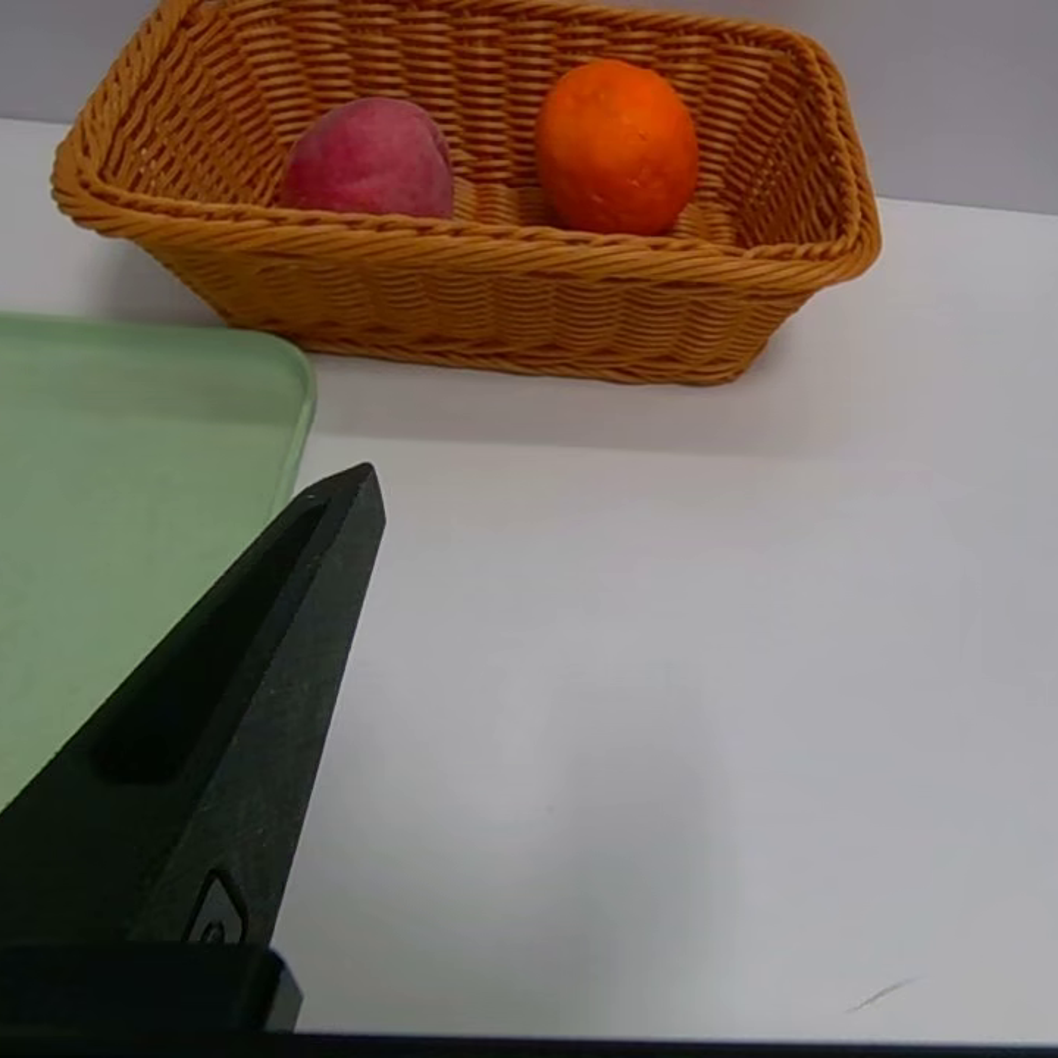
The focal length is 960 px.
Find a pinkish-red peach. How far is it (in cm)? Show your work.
Position in the image: (366, 166)
Endpoints: (293, 150), (448, 159)
Span in the image = √((448 - 293)² + (159 - 150)²) = 155 px
True span ≈ 5.8 cm
Depth = focal length · true span / span in the image = 960 · 5.8 / 155 = 35.9 cm
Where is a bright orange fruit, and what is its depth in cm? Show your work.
Position in the image: (614, 134)
Endpoints: (537, 146), (697, 146)
Span in the image = 697 - 537 = 160 px
True span ≈ 6.9 cm
Depth = focal length · true span / span in the image = 960 · 6.9 / 160 = 41.4 cm
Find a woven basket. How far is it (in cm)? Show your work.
Position in the image: (491, 291)
Endpoints: (67, 137), (875, 222)
Span in the image = √((875 - 67)² + (222 - 137)²) = 812 px
True span ≈ 29.3 cm
Depth = focal length · true span / span in the image = 960 · 29.3 / 812 = 34.6 cm
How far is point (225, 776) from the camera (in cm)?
8.0
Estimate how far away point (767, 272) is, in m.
0.33
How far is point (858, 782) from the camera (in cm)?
30.8
